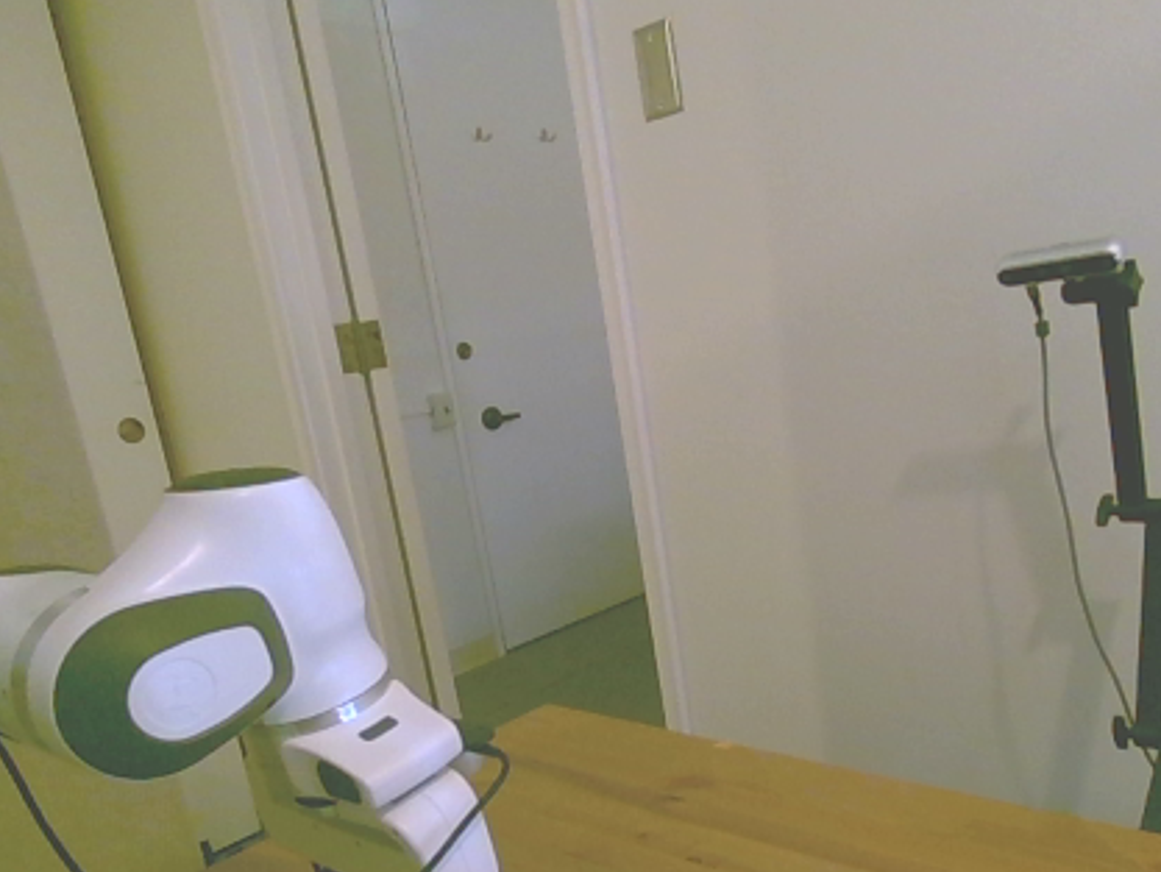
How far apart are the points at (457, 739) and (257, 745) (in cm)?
11.1
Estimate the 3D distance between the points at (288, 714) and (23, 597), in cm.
14.4
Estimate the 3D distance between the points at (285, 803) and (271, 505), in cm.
22.0
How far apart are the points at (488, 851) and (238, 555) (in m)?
0.208
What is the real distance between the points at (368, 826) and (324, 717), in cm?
7.5
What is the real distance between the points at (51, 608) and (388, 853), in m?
0.216
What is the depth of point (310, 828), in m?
0.675
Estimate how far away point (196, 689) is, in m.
0.521
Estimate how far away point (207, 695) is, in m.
0.526
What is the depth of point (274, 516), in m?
0.566
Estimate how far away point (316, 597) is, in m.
0.582
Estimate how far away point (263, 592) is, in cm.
55.5
